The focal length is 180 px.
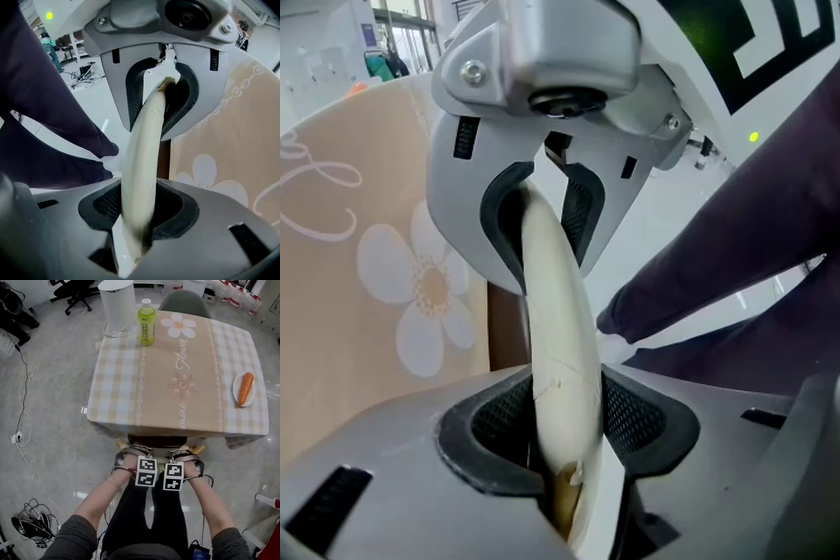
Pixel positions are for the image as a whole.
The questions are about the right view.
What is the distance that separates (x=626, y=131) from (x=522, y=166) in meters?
0.043

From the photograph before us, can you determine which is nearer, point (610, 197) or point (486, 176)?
point (486, 176)

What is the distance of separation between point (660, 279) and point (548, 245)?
0.441m

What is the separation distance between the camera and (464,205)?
6.1 cm

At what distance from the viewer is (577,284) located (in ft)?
0.294

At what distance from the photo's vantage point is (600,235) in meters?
0.099

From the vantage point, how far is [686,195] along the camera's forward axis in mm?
1214

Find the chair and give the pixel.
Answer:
(323,297)

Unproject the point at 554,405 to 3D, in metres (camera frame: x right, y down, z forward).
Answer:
(-0.002, 0.052, 0.065)

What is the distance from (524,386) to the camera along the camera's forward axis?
75mm

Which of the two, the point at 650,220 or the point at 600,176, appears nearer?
the point at 600,176

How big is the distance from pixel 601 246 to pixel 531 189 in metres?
0.058

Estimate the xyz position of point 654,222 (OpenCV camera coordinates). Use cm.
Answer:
(63.0, -38.9, 106.8)

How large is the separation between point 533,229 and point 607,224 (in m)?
0.042

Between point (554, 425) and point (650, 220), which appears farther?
point (650, 220)

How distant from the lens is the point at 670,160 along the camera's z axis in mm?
69

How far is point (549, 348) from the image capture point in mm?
75

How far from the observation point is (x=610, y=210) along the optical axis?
0.286 feet
